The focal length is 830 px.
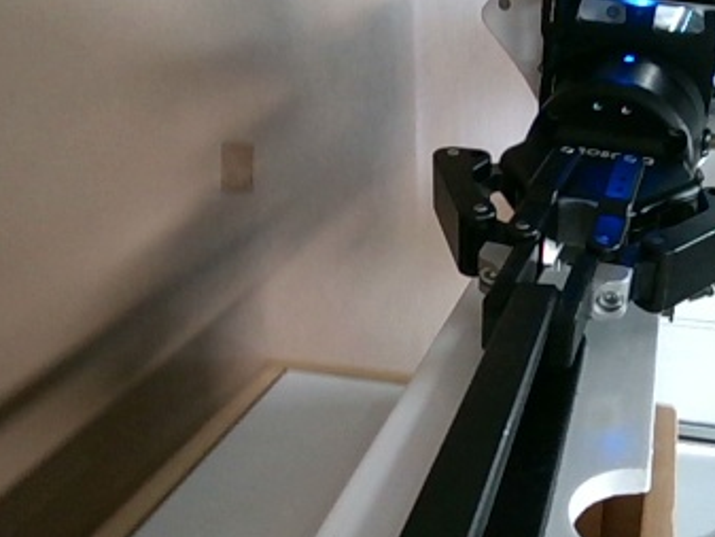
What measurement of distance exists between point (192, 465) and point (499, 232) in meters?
0.164

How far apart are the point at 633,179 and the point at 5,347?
0.221m

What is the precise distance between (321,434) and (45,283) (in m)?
0.144

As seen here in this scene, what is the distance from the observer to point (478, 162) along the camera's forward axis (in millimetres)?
345

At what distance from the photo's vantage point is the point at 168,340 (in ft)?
1.150

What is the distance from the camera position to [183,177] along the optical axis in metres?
0.350

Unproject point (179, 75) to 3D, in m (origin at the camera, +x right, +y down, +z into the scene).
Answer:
(-0.069, -0.076, 0.341)

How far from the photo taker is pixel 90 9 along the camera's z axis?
0.952 ft

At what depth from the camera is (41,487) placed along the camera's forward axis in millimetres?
286

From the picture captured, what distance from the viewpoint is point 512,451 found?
213 mm

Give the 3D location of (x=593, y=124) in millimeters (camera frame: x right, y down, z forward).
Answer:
(91, -56, 312)

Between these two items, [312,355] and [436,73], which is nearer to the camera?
[312,355]

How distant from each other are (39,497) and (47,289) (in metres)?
0.070

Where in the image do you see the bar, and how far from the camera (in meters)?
(508, 408), 0.189 meters

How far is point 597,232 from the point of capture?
28.5 cm

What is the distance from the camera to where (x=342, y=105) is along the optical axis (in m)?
0.505

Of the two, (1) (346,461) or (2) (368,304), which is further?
(2) (368,304)
